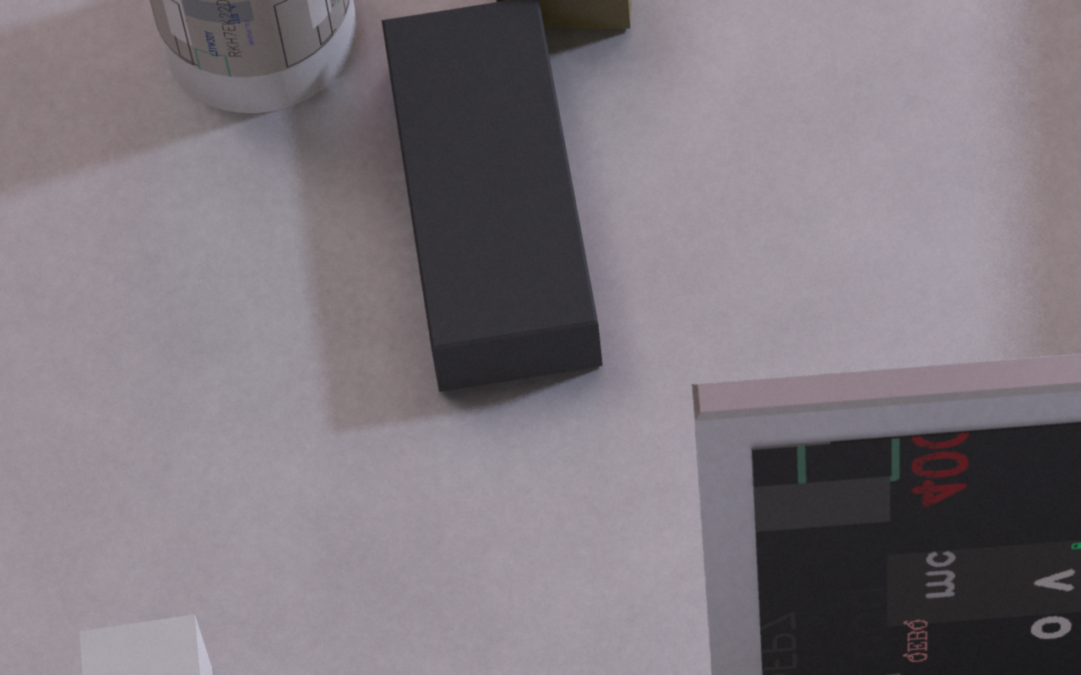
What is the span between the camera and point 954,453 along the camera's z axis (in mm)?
584

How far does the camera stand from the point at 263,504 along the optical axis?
815 mm

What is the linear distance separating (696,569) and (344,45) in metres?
0.17

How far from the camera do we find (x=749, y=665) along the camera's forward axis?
2.061 feet

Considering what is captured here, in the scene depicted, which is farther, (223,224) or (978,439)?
(223,224)

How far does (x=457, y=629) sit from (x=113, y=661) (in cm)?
7.9

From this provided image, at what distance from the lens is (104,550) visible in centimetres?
81.1

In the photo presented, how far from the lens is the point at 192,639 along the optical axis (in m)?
0.77

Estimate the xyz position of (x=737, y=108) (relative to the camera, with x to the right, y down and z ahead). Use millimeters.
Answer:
(49, -57, 867)

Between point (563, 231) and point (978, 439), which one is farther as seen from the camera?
point (563, 231)

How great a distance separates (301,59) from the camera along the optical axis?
0.86 meters

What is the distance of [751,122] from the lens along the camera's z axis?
0.86 metres

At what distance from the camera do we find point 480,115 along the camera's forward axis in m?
0.85

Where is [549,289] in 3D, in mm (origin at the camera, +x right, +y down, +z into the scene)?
(2, -11, 818)

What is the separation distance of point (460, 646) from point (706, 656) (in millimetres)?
55

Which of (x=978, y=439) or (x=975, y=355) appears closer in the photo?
(x=978, y=439)

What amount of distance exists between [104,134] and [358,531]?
134 mm

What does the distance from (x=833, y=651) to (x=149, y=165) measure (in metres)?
0.30

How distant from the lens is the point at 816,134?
86.1 cm

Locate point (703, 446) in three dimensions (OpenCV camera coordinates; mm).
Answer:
(27, 18, 581)

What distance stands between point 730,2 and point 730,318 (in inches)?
3.74
